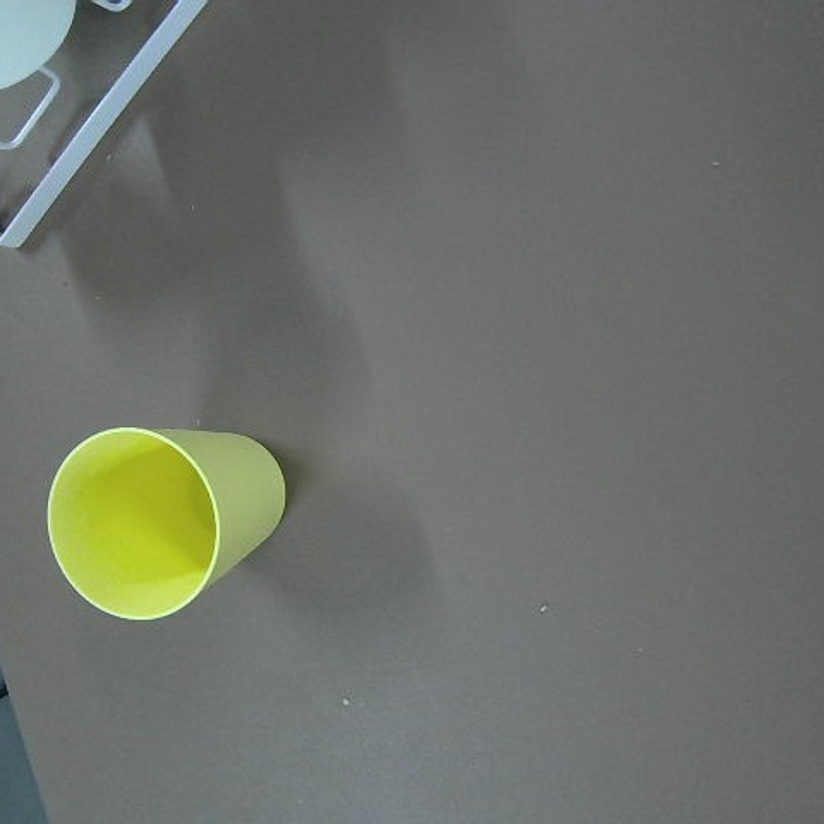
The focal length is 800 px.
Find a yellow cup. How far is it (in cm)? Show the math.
Position in the image: (155, 521)
Edge pixels: (46, 521), (274, 529)
Size in pixels = √((274 - 46)² + (529 - 521)²) = 228 px
True size ≈ 9.6 cm
Distance from the camera = focal length · true size / size in pixels = 800 · 9.6 / 228 = 33.7 cm
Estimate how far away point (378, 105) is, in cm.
36.4
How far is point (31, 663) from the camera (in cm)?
42.5
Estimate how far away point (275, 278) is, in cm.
38.1
